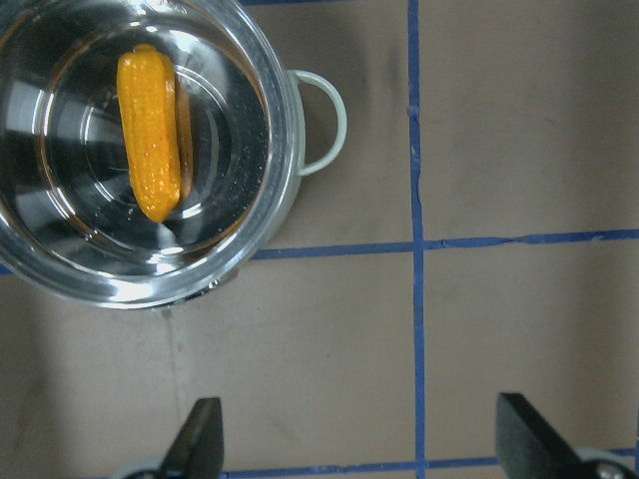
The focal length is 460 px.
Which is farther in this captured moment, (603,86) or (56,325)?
(56,325)

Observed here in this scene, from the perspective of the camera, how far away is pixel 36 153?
360 mm

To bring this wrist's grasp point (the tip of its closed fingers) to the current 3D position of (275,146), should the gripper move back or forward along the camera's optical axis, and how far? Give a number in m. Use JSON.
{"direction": "forward", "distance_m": 0.150}

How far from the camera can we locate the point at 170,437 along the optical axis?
0.479 meters

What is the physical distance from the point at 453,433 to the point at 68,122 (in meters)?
0.470

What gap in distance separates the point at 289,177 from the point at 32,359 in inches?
14.02

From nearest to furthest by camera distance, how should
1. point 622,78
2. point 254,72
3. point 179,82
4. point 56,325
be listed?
point 254,72
point 179,82
point 622,78
point 56,325

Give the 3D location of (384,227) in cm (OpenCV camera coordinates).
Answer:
(5.8, -0.9, 45.0)

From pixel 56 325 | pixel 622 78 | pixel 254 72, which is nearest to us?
pixel 254 72

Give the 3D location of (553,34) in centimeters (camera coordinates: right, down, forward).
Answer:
(21.0, -18.7, 42.4)

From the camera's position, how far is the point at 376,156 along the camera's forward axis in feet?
1.443

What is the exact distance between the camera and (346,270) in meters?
0.456

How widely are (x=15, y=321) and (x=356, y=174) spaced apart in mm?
371

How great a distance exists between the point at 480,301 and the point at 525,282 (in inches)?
1.89

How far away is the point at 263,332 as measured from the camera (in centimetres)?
46.4

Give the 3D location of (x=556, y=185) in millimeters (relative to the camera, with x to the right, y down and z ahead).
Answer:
(223, -50, 445)

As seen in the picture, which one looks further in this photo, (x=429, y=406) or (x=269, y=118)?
(x=429, y=406)

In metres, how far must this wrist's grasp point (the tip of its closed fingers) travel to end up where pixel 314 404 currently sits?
0.337

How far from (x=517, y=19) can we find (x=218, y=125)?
289 mm

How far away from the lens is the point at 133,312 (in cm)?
46.0

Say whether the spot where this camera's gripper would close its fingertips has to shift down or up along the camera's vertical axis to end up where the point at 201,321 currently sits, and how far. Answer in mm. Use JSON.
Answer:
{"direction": "down", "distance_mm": 26}

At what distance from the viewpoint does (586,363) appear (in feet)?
1.549

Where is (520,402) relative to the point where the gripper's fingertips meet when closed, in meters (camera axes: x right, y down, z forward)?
(0.047, -0.010, -0.022)

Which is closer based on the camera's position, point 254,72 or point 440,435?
point 254,72

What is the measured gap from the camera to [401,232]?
0.451 metres

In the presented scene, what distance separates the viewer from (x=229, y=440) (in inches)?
18.92

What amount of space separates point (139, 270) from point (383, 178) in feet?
0.765
